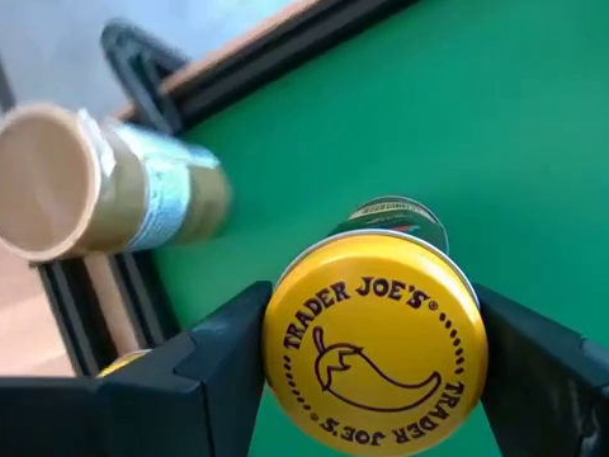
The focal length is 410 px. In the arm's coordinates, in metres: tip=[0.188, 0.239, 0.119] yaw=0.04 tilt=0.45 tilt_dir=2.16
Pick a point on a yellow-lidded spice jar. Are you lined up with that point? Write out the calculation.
Yellow-lidded spice jar: at (374, 349)
Spot straight below the gripper: (358, 304)
Gap right in the picture ≈ 0.008 m
Gap up in the picture ≈ -0.005 m
Picture right, in the arm's axes = (cos(yaw), sin(yaw)) = (cos(0.04), sin(0.04)) = (0.999, 0.040)
Picture up, in the arm's axes = (-sin(yaw), cos(yaw)) = (-0.040, 0.999)
Move = gap right * picture right + gap up * picture up = 0.008 * (0.999, 0.040) + (-0.005) * (-0.040, 0.999) = (0.008, -0.005) m
New position = tip + move = (0.188, 0.239) + (0.008, -0.005) = (0.196, 0.234) m
Distance to move = sqrt(0.008^2 + (-0.005)^2) = 0.009 m
Lined up (within 0.02 m)? 0.009 < 0.02, so yes
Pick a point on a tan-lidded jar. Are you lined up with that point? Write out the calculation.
Tan-lidded jar: at (38, 178)
Spot straight below the gripper: (358, 304)
Gap right in the picture ≈ -0.123 m
Gap up in the picture ≈ 0.042 m
Picture right, in the arm's axes = (cos(yaw), sin(yaw)) = (cos(0.04), sin(0.04)) = (0.999, 0.040)
Picture up, in the arm's axes = (-sin(yaw), cos(yaw)) = (-0.040, 0.999)
Move = gap right * picture right + gap up * picture up = -0.123 * (0.999, 0.040) + 0.042 * (-0.040, 0.999) = (-0.125, 0.037) m
New position = tip + move = (0.188, 0.239) + (-0.125, 0.037) = (0.063, 0.276) m
Distance to move = sqrt((-0.125)^2 + 0.037^2) = 0.130 m
Lined up (within 0.02 m)? 0.130 >= 0.02, so no
